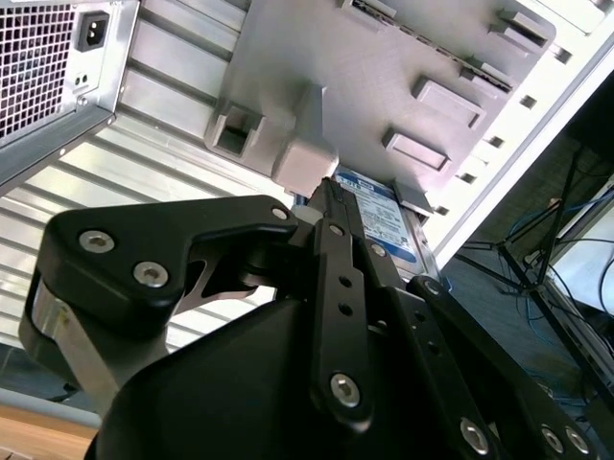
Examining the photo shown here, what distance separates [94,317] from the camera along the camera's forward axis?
7.1cm

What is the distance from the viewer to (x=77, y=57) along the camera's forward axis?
0.831ft

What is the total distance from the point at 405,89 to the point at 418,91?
12mm

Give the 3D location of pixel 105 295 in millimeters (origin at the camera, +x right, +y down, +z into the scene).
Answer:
(-36, 12, 68)

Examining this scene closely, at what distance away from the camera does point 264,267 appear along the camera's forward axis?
11.2 cm

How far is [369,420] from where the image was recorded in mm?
61

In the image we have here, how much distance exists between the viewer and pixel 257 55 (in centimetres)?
29.6

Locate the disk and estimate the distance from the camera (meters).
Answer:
[384, 216], 0.290 meters

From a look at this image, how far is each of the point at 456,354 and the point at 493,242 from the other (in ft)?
4.181

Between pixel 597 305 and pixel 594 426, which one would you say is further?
pixel 594 426

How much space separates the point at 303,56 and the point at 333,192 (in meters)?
0.188

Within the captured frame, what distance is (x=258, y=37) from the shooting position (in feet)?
0.948

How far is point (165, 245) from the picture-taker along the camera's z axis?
0.267 feet

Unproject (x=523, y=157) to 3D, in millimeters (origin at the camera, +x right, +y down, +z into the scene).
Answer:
(197, -63, 341)

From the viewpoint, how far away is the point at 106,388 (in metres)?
0.065

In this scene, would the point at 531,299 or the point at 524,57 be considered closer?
the point at 524,57

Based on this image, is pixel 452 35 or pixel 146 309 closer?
pixel 146 309

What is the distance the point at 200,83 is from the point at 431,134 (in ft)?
0.651
